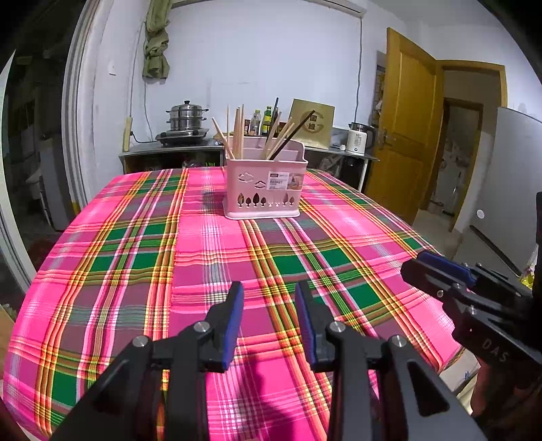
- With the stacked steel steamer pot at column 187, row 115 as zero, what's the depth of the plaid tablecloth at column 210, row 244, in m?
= -0.866
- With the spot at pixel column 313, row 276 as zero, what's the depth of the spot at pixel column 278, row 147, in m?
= 0.061
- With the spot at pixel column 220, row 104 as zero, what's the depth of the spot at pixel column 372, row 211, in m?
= -0.947
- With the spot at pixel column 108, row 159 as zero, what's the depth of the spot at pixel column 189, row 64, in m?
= 0.250
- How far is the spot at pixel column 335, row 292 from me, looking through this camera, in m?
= 0.242
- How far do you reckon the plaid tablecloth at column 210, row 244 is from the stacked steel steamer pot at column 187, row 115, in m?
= 1.267
